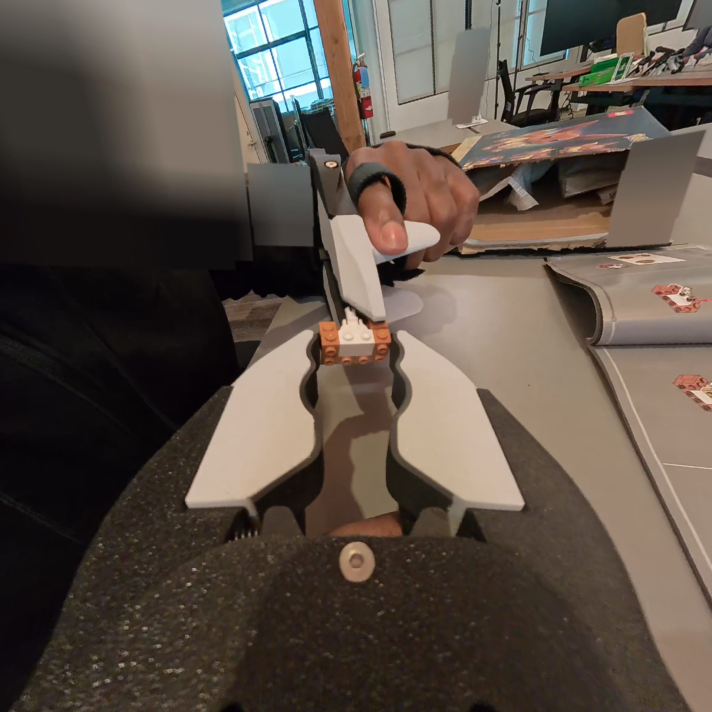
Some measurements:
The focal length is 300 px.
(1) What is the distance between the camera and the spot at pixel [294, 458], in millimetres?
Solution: Around 71 millimetres.
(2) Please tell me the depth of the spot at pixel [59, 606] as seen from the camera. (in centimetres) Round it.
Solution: Around 14 centimetres.
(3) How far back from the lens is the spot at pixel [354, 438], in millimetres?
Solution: Around 211 millimetres.
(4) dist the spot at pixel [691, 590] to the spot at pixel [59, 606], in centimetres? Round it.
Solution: Around 28 centimetres.
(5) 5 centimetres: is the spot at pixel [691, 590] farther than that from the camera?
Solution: Yes.
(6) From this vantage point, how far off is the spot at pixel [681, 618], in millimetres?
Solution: Around 116 millimetres.
